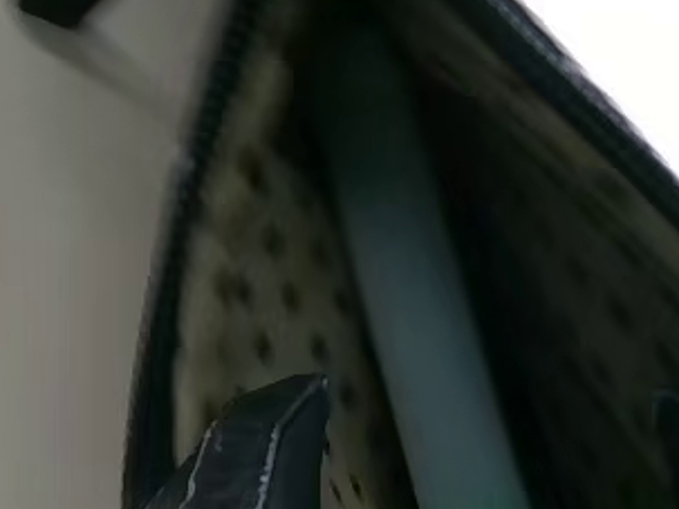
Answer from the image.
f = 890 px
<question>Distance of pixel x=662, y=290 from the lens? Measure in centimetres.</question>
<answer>roughly 9.8cm</answer>
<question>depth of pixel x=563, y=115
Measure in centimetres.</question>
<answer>roughly 8.8cm</answer>
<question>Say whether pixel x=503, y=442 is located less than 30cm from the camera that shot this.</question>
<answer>yes</answer>
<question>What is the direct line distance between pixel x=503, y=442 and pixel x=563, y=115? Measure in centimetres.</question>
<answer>roughly 6.3cm</answer>
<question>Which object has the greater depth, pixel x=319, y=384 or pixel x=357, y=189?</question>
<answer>pixel x=357, y=189</answer>
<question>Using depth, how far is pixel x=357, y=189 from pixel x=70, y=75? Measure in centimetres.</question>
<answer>roughly 4.3cm</answer>
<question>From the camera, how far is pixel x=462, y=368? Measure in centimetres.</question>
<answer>roughly 13.4cm</answer>
